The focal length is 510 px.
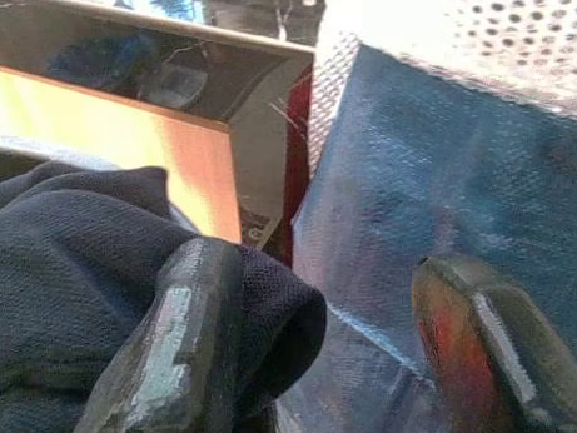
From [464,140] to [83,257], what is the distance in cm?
20.3

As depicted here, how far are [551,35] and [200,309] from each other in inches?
7.33

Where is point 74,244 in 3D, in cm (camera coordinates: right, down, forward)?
(-4.4, 0.6, 10.3)

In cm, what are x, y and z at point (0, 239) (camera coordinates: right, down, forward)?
(-5.7, 0.5, 10.0)

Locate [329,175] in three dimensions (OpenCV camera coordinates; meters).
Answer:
(0.029, -0.029, 0.366)

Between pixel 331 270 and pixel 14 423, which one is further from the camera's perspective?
pixel 331 270

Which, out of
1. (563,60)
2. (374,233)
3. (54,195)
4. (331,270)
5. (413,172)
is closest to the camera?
(54,195)

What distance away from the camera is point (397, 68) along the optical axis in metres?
0.264

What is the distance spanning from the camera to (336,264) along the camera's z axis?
398 mm

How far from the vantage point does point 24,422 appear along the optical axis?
0.085 m

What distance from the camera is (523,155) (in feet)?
0.773

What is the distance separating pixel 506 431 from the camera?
0.208 ft

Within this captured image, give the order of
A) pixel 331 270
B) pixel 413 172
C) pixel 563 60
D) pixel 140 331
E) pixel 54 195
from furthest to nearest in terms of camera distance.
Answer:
pixel 331 270, pixel 413 172, pixel 563 60, pixel 54 195, pixel 140 331

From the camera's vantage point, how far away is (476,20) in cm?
20.7

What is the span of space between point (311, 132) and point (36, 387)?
0.351 metres

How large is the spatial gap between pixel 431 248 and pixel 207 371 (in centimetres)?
25.0

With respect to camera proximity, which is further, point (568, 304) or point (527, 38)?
point (568, 304)

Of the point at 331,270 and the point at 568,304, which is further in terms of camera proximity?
the point at 331,270

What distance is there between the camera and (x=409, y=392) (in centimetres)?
35.8

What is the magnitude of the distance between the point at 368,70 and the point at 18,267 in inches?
9.19

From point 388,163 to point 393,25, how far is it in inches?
3.21

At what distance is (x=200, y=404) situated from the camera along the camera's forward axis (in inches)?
2.37

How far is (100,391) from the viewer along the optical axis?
0.210 ft
